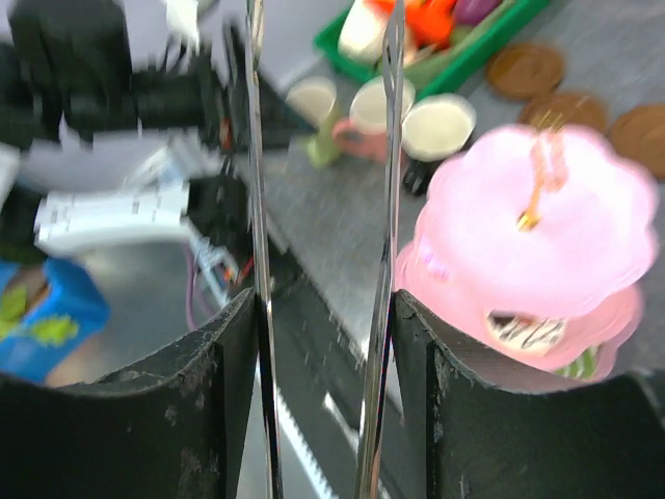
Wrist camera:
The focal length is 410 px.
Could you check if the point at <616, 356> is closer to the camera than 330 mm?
no
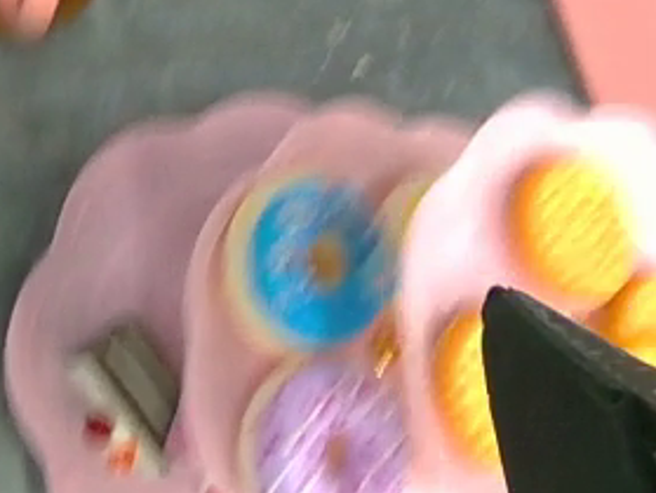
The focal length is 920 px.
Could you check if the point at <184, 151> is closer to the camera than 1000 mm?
yes
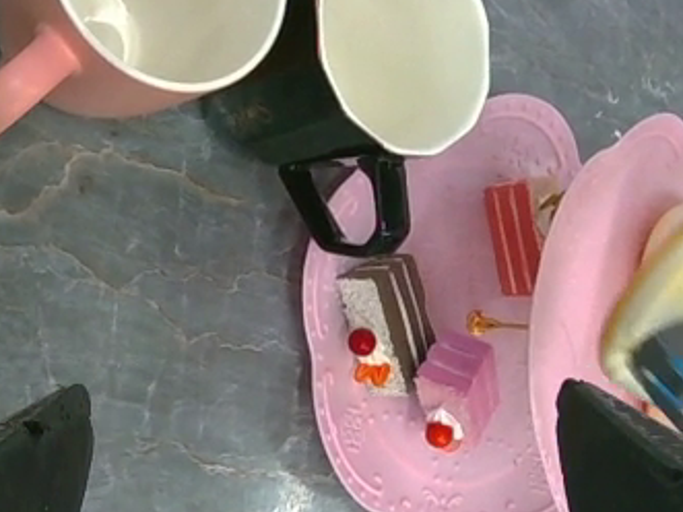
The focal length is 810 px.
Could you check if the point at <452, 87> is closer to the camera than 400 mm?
yes
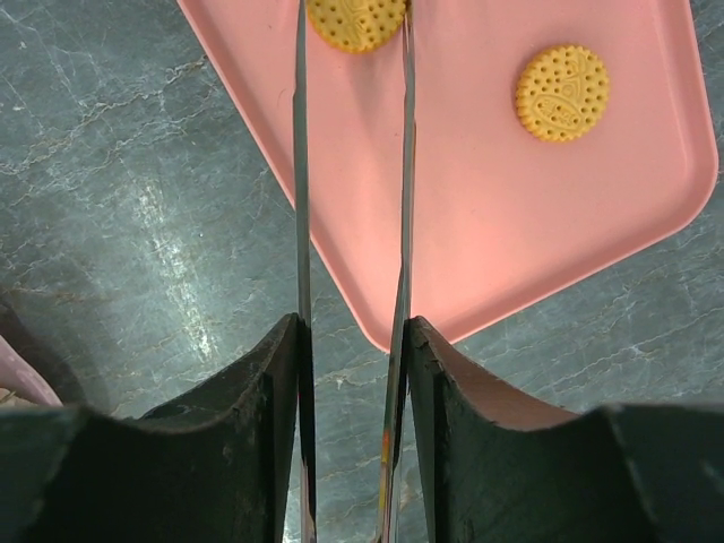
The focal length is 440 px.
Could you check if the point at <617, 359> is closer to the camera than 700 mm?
yes
